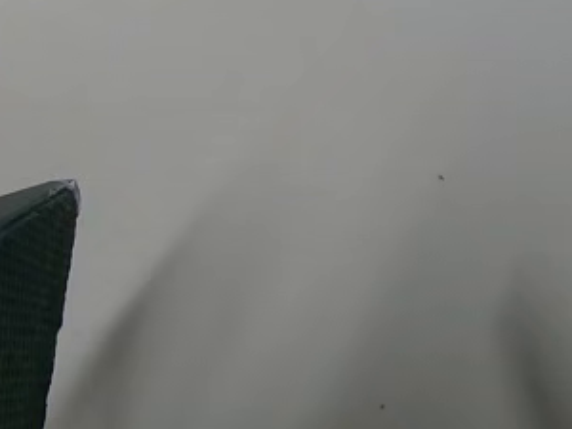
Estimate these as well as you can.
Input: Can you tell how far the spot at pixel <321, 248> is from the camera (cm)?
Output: About 15.3 centimeters.
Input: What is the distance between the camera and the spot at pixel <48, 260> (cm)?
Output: I'd estimate 8.8 centimeters.
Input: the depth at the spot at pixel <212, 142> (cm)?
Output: Maybe 17.2 centimeters.
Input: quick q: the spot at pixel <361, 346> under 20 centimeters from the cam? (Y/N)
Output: Y
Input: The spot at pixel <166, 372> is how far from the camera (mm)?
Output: I'd say 136 millimeters.
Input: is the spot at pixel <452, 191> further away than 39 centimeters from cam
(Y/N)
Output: N
